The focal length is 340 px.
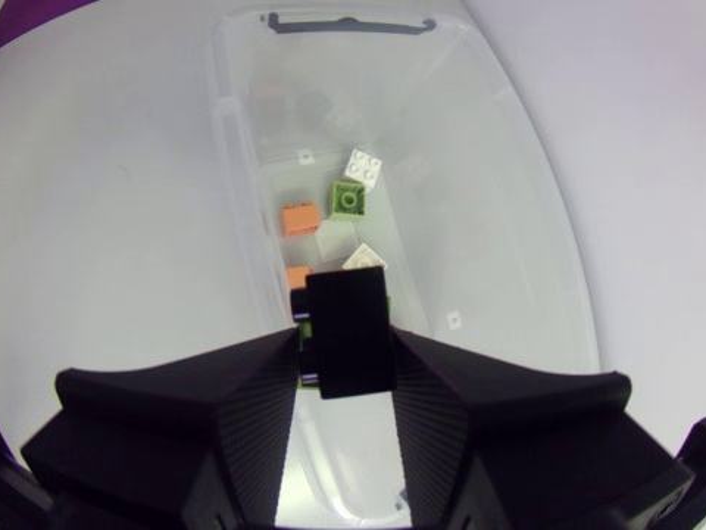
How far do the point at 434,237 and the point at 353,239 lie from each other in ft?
0.30

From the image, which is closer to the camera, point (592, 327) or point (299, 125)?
point (299, 125)

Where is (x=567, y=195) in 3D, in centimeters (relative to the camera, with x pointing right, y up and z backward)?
(33.8, 10.6, -44.2)

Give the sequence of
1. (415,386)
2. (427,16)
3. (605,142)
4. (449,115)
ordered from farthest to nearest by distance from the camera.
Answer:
1. (605,142)
2. (449,115)
3. (427,16)
4. (415,386)

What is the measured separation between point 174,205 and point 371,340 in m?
0.27

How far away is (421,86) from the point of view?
250mm

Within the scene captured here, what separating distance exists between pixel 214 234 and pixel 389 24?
0.23m

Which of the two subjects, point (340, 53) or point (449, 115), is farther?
point (449, 115)

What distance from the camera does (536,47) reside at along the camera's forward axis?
0.39m

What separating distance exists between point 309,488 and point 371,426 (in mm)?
92

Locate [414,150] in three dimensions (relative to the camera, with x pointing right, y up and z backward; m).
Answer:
(0.058, 0.107, -0.298)

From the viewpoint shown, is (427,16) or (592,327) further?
(592,327)

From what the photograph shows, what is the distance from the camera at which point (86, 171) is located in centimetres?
25.7

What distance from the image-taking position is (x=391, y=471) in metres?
0.31

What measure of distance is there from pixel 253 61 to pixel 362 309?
0.18 meters

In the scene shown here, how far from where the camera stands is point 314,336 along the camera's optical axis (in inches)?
3.68

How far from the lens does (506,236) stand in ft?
1.28

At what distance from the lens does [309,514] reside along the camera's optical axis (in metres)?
0.28

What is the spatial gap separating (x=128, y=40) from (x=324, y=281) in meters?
0.44

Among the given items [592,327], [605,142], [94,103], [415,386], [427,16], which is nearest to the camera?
[415,386]

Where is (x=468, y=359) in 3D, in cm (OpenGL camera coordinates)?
(2.5, -2.1, -6.8)

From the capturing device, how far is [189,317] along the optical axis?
0.28 metres

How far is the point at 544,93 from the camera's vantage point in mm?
412
